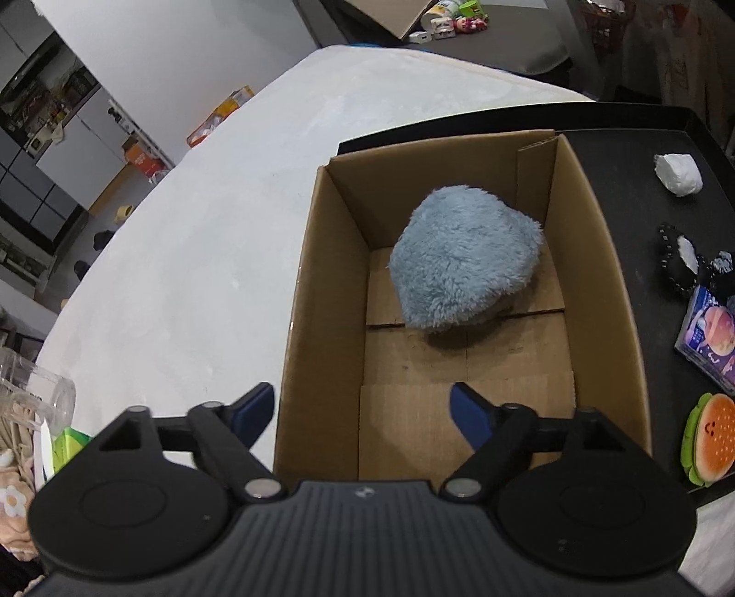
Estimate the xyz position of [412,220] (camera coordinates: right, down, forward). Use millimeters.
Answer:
(28, -48, 186)

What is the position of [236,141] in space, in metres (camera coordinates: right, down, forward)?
(-0.206, -0.270, 0.486)

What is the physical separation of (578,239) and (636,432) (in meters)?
0.105

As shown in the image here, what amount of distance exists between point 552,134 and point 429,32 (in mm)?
604

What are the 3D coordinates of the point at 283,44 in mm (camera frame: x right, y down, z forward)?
(-361, -1188, 1183)

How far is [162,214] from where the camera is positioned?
47.6 centimetres

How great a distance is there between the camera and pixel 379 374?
0.226 m

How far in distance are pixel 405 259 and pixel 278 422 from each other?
0.103 meters

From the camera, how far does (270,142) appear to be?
0.440m

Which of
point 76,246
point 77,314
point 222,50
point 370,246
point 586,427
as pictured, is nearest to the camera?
point 586,427

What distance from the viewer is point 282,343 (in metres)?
0.272

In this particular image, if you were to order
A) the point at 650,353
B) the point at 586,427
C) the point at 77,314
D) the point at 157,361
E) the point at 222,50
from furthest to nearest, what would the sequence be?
the point at 222,50 → the point at 77,314 → the point at 157,361 → the point at 650,353 → the point at 586,427

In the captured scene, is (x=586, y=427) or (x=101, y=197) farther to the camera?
(x=101, y=197)

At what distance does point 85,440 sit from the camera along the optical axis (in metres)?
0.287

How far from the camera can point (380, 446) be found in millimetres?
201

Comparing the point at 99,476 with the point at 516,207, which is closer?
the point at 99,476

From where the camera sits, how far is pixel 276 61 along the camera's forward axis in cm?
121.5

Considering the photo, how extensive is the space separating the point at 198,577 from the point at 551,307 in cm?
22.3

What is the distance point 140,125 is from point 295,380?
150.7 centimetres

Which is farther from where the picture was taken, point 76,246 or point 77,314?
point 76,246

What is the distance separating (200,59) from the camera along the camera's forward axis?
1023 mm

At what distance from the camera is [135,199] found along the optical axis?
163.9 centimetres

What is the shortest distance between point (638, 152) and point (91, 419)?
2.328 ft
